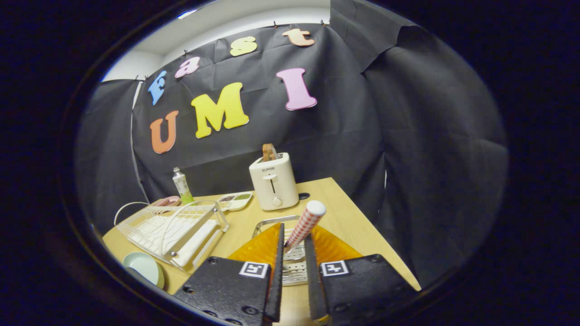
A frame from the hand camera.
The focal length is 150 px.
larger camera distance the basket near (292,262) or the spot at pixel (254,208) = spot at pixel (254,208)
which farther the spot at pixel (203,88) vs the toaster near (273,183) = spot at pixel (203,88)
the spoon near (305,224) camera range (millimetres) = 88
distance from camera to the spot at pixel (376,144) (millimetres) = 707
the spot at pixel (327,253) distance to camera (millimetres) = 82
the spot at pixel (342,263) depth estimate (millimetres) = 62
